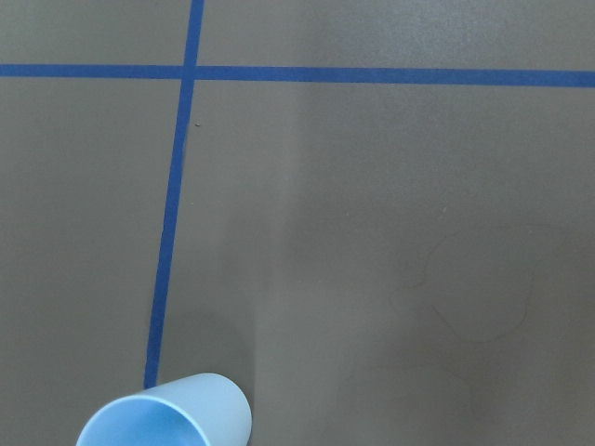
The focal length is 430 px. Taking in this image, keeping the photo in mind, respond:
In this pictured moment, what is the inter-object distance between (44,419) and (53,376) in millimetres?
31

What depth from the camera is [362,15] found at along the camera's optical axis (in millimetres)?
287

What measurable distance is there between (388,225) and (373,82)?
0.10 m

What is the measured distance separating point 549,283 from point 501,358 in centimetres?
5.3

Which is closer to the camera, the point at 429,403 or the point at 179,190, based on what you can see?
the point at 429,403

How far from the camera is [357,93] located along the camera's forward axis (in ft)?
0.93

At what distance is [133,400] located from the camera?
0.735ft

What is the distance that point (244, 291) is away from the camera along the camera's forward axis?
0.944 feet

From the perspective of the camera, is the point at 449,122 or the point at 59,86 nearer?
the point at 449,122

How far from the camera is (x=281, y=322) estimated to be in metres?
0.28

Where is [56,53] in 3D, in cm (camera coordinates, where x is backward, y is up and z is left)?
(-33.2, 13.1, 18.7)

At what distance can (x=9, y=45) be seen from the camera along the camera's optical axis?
13.41 inches

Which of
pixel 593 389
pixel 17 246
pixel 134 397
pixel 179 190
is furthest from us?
pixel 17 246

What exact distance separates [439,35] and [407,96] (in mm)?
44

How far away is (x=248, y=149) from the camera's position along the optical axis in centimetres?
29.5

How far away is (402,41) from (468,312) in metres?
0.18

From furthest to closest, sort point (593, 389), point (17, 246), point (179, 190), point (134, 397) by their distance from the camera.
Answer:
point (17, 246) → point (179, 190) → point (593, 389) → point (134, 397)

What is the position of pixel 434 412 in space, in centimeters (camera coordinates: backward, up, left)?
(-25.9, -11.5, -8.3)

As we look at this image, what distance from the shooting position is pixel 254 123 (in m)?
0.30

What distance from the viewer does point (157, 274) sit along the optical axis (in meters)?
0.30

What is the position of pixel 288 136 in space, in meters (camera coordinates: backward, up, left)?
(-0.291, 0.058, 0.006)

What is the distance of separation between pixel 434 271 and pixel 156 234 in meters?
0.19

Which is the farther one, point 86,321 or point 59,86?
point 59,86
